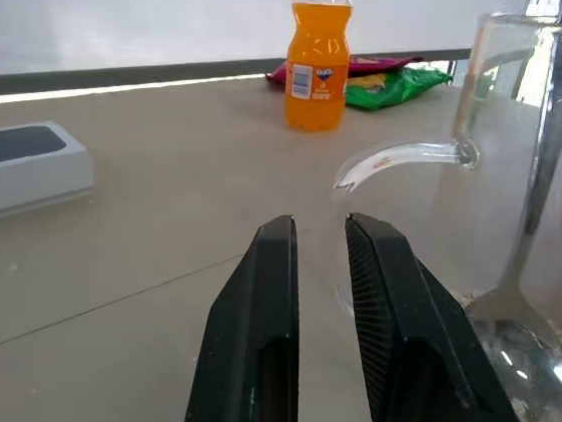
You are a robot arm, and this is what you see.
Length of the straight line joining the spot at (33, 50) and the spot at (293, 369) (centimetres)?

64.5 cm

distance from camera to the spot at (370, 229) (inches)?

3.2 in

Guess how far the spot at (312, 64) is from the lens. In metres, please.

0.376 m

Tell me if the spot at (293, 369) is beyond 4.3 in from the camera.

no

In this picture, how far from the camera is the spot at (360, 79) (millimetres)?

519 mm

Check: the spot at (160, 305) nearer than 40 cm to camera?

yes

